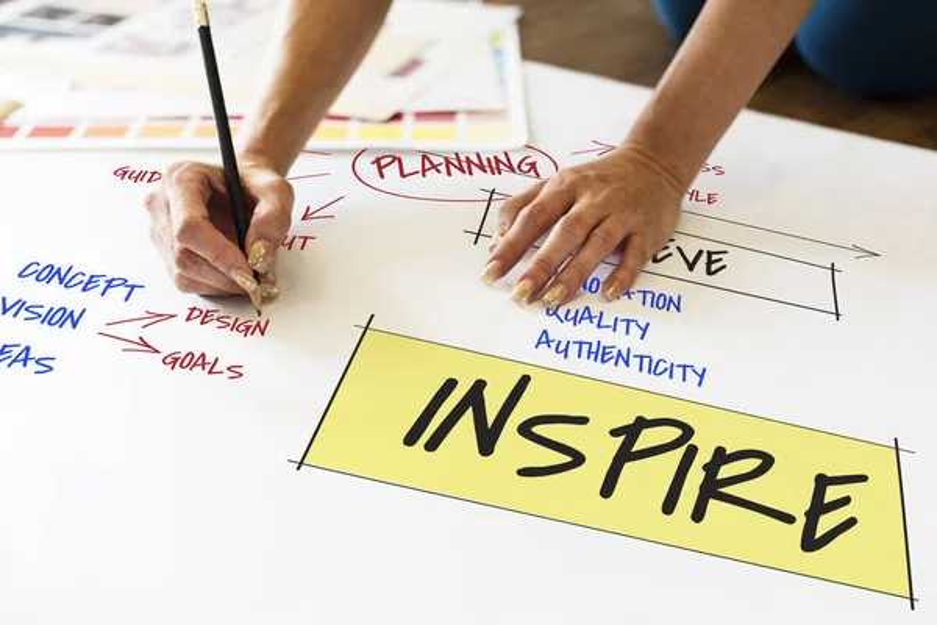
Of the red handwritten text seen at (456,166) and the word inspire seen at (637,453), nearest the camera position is the word inspire.
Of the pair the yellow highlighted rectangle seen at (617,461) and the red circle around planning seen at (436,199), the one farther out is the red circle around planning.
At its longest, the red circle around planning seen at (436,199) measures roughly 14 centimeters.
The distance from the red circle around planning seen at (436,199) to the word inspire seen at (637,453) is 29 centimeters.
